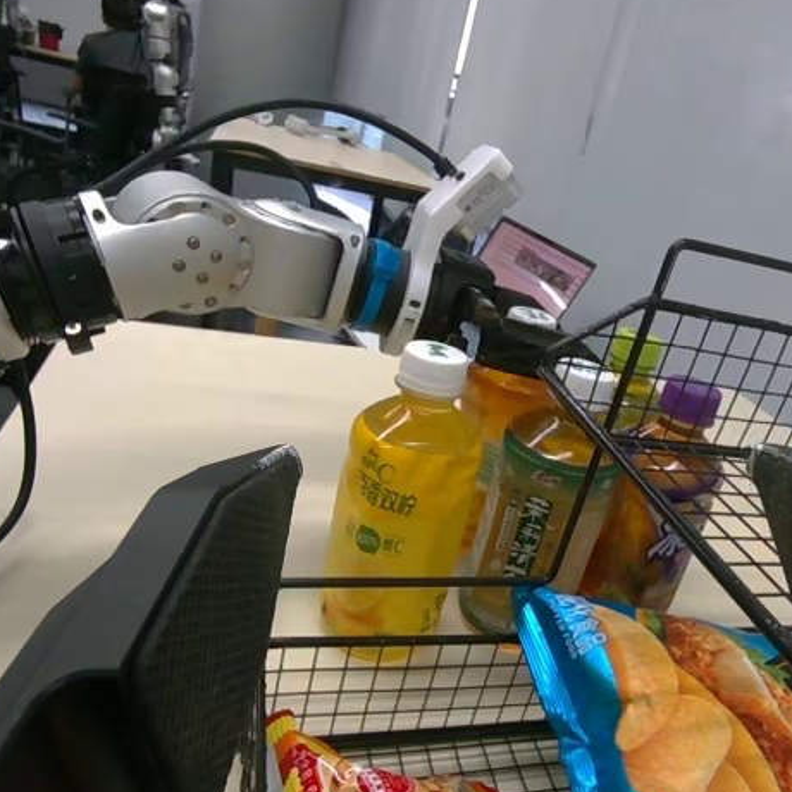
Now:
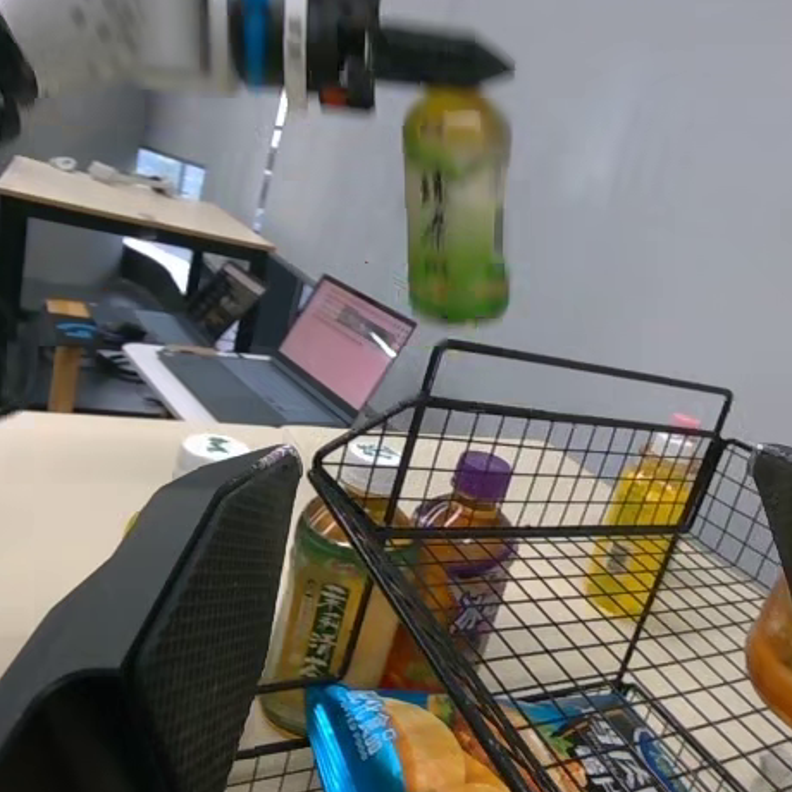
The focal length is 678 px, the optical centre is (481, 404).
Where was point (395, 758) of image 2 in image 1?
[605, 660]
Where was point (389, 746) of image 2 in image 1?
[600, 649]
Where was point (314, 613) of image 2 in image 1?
[517, 523]
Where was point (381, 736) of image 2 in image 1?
[591, 638]
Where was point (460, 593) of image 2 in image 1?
[660, 518]
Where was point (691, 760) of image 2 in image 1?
out of view
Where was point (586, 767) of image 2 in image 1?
out of view
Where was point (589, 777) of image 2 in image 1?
out of view
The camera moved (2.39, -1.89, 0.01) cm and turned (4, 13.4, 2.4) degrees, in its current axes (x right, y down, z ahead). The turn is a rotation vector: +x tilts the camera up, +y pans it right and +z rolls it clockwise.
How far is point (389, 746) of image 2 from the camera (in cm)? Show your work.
Same point in image 1: (600, 649)
Lens distortion: small
With the camera's turn undone = (600, 649) rotated by (-4, -13.4, -2.4) degrees = (453, 698)
Parallax in x = 453 - 389 = 64 px
Pixels from centre = 453 - 481 = -28 px
Depth = (focal length * move right - pixels from centre * move ahead) / parallax = (678 * 2.39 - (-28) * 0.01) / 64 = (1620.42 - (-0.28)) / 64 = 1620.7 / 64 = 25.3 cm
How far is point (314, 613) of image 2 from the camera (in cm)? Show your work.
Same point in image 1: (517, 523)
Lens distortion: small
With the camera's turn undone = (517, 523) rotated by (-4, -13.4, -2.4) degrees = (363, 576)
Parallax in x = 363 - 314 = 49 px
Pixels from centre = 363 - 481 = -118 px
Depth = (focal length * move right - pixels from centre * move ahead) / parallax = (678 * 2.39 - (-118) * 0.01) / 49 = (1620.42 - (-1.18)) / 49 = 1621.6 / 49 = 33.1 cm
